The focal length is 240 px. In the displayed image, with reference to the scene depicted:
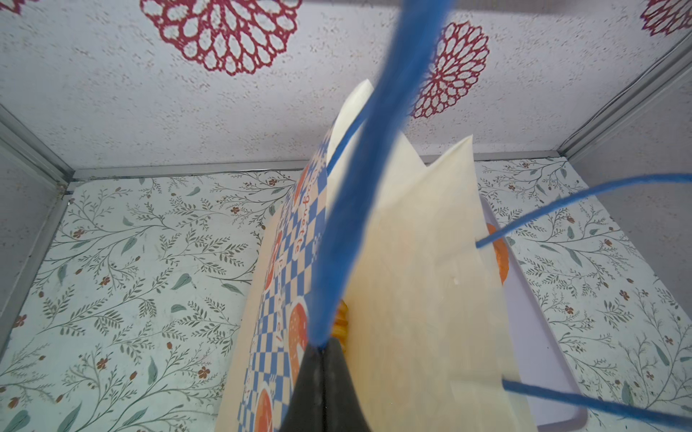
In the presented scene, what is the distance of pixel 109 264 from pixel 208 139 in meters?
0.27

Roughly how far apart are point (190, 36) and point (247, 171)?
233 mm

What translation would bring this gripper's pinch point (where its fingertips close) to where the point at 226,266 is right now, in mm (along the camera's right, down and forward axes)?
(-168, 33, 320)

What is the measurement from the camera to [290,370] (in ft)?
0.39

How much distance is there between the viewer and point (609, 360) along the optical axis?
1.282 ft

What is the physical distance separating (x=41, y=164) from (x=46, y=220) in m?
0.10

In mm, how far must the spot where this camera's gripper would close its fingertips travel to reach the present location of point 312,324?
17

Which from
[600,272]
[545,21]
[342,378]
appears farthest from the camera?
[600,272]

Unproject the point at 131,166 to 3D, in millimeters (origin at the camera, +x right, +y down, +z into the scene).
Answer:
(-409, -95, 514)

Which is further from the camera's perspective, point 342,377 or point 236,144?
point 236,144

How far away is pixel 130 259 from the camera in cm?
40.6

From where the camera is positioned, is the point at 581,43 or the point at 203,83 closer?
the point at 203,83

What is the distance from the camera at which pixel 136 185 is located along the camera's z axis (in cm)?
47.6

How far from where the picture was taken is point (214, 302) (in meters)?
0.38

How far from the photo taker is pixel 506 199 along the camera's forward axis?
538 millimetres

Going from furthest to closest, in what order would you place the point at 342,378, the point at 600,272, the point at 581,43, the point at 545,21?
the point at 600,272
the point at 581,43
the point at 545,21
the point at 342,378

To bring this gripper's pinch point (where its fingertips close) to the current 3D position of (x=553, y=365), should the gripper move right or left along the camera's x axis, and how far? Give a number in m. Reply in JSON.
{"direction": "right", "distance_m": 0.356}

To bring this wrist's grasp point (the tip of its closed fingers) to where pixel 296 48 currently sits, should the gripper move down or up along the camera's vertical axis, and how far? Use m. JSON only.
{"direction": "up", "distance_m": 0.294}

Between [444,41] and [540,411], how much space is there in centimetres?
54.6

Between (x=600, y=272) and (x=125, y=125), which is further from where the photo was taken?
(x=600, y=272)

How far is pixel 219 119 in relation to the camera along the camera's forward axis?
45.9cm

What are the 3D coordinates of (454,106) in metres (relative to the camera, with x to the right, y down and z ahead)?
(0.275, -0.214, 0.514)

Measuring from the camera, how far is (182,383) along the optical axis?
0.33 meters

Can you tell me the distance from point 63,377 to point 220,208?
0.30 m

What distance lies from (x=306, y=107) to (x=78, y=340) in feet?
1.62

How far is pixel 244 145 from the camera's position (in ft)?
1.69

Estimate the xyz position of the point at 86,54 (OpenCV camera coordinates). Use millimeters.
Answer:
(-338, -213, 343)
